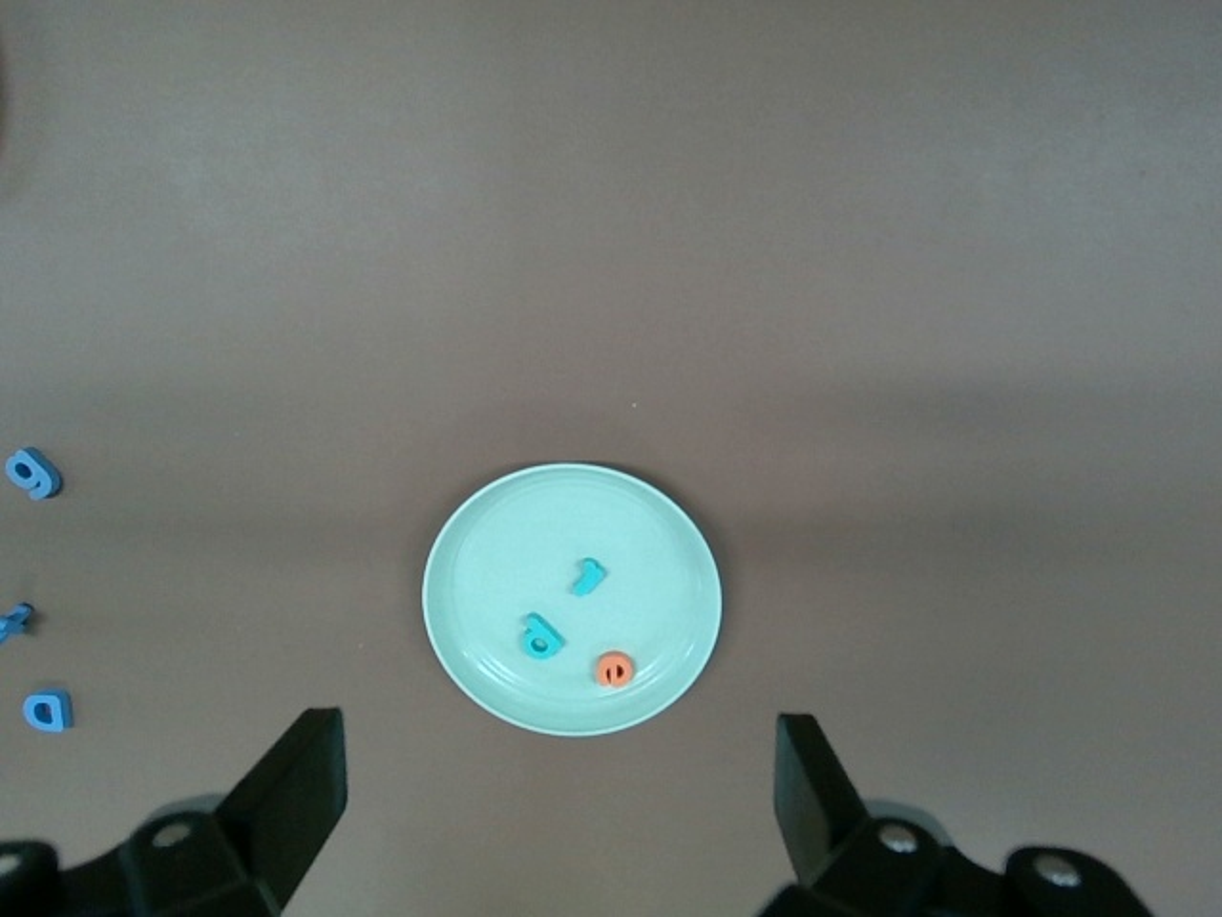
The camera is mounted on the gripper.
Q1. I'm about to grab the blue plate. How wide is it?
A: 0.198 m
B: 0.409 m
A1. A: 0.198 m

